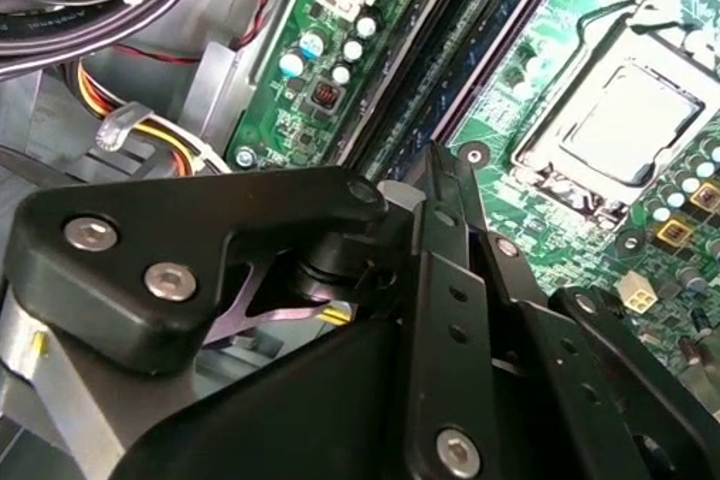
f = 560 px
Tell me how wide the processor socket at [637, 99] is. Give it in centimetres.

The processor socket at [637, 99] has a width of 5.1 centimetres.

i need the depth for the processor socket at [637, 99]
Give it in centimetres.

The processor socket at [637, 99] appears at a camera distance of 18.9 centimetres.

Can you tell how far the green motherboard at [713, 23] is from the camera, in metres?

The estimated depth of the green motherboard at [713, 23] from the camera is 0.180 metres.

